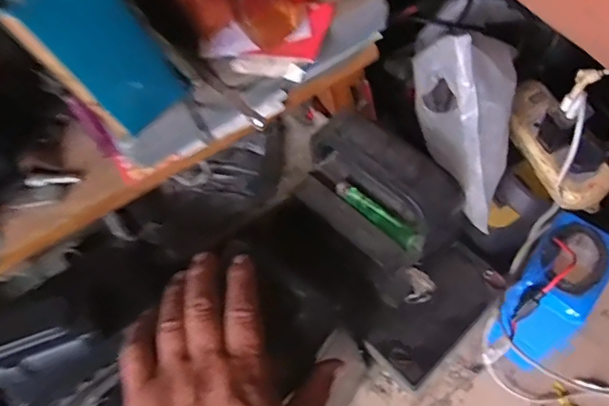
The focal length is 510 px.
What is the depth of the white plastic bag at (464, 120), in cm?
41.7
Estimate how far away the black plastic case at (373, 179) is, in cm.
40.6
